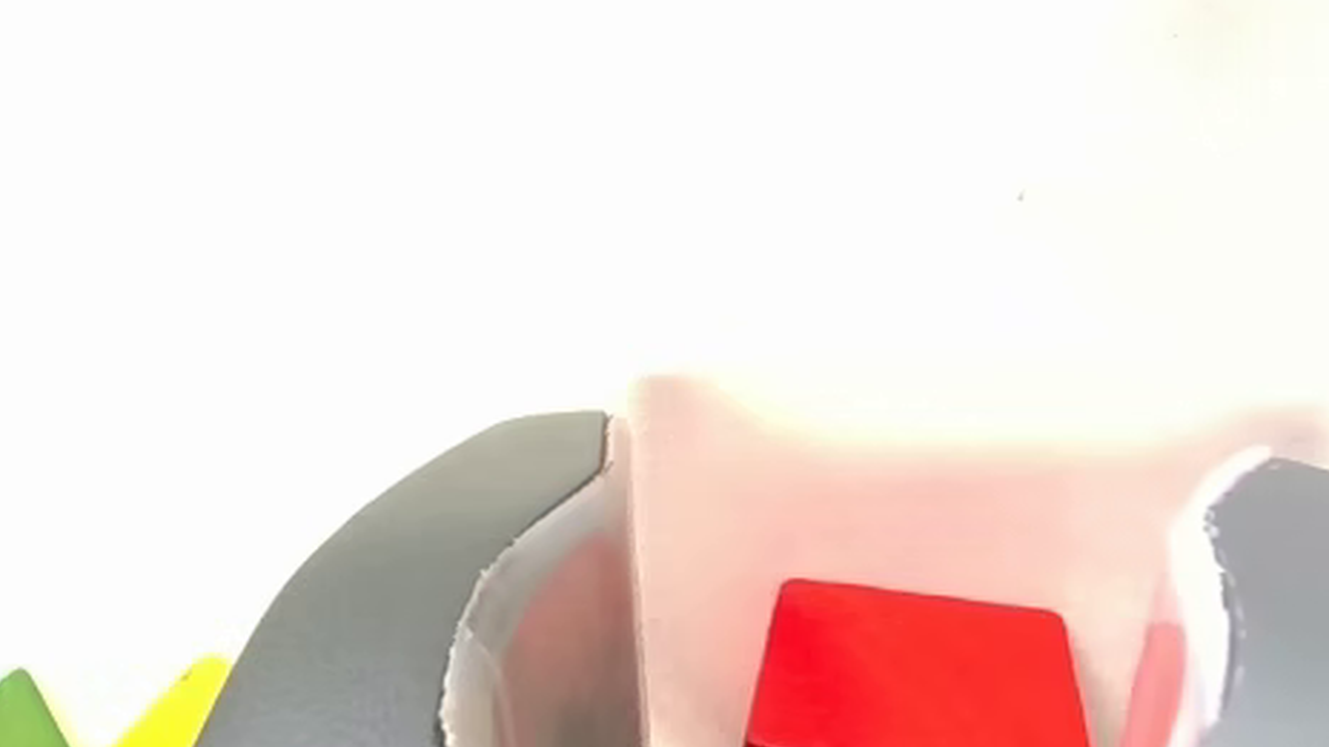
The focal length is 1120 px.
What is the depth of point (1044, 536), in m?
0.154
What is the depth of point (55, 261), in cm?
17.1
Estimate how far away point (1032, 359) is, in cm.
14.4
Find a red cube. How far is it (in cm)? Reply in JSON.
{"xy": [909, 725], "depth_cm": 13.4}
